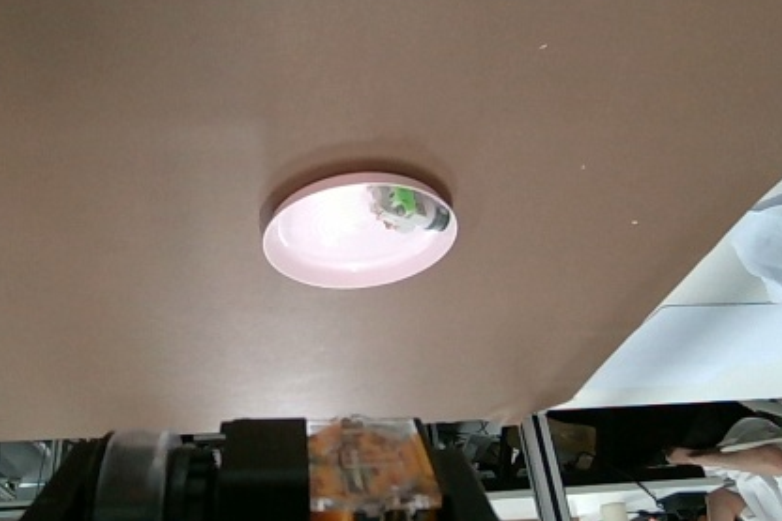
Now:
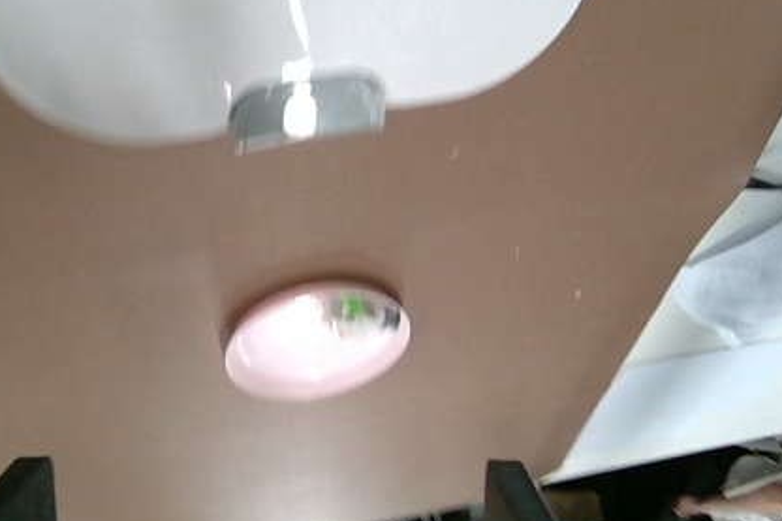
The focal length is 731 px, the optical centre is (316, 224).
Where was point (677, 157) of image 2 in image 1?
[779, 86]
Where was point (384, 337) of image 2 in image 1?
[428, 238]
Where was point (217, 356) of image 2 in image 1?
[254, 232]
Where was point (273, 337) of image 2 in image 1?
[316, 220]
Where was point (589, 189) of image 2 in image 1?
[676, 108]
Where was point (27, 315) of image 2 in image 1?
[68, 161]
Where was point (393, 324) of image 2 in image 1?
[441, 226]
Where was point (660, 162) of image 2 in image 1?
[760, 90]
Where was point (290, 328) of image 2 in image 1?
[335, 213]
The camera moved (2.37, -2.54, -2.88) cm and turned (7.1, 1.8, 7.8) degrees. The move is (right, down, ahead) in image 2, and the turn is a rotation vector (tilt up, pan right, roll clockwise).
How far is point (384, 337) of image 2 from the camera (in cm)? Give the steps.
In image 1: (428, 238)
Lens distortion: small
With the camera's turn undone = (428, 238) rotated by (-7.1, -1.8, -7.8) degrees = (413, 315)
Parallax in x = 413 - 384 = 29 px
Pixels from centre = 413 - 316 = 97 px
Depth = (focal length · move right - pixels from centre · move ahead) / parallax = (731 · 2.37 - 97 · (-2.88)) / 29 = (1732.47 - (-279.36)) / 29 = 2011.83 / 29 = 69.4 cm
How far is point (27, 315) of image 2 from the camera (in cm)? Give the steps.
In image 1: (68, 161)
Lens distortion: small
With the camera's turn undone = (68, 161) rotated by (-7.1, -1.8, -7.8) degrees = (42, 287)
Parallax in y = 287 - 315 = -28 px
Pixels from centre = 287 - 224 = 63 px
Depth = (focal length · move down - pixels from centre · move ahead) / parallax = (731 · (-2.54) - 63 · (-2.88)) / (-28) = (-1856.74 - (-181.44)) / (-28) = -1675.3 / (-28) = 59.8 cm
